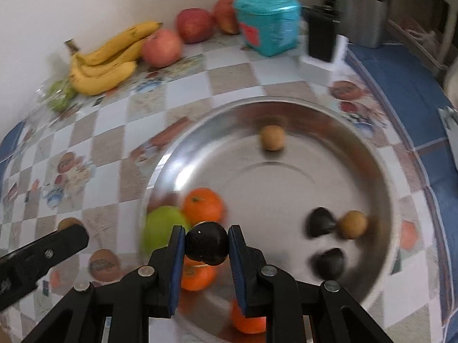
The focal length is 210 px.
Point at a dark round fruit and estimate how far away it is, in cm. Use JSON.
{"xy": [206, 242], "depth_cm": 11.2}
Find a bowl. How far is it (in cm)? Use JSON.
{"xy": [354, 170], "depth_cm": 16.4}
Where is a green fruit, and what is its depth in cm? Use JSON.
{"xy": [162, 224], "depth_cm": 16.2}
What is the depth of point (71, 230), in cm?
11.3
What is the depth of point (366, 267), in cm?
12.5
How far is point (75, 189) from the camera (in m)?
0.27
